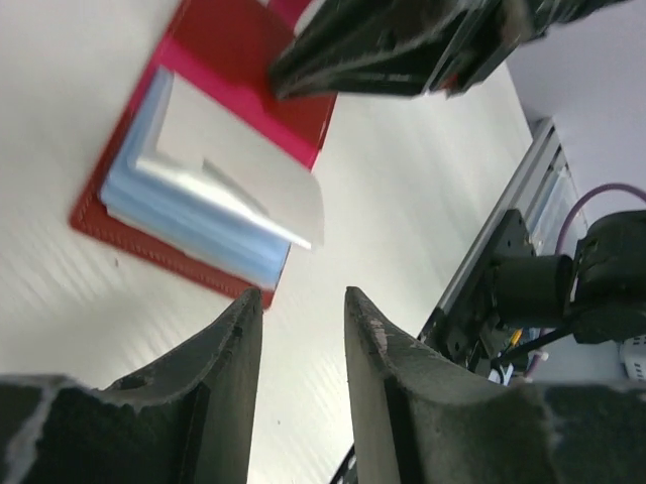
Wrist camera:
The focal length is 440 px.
[request] Measure how far the surface at column 13, row 283 and the surface at column 4, row 23 are from each other. (Unit: meters) Return JSON.
[reply] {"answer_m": 0.099}
[request] Camera distance of the surface at column 611, row 355, in meters? Return JSON.
[reply] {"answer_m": 0.647}
[request] At what distance from the camera does the surface at column 13, row 283 appear, in meters? Return JSON.
[reply] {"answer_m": 0.153}
[request] Would you say the surface at column 422, row 97 is behind the surface at column 611, row 446, depth-wise, from the camera's view? Return JSON.
[reply] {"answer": true}
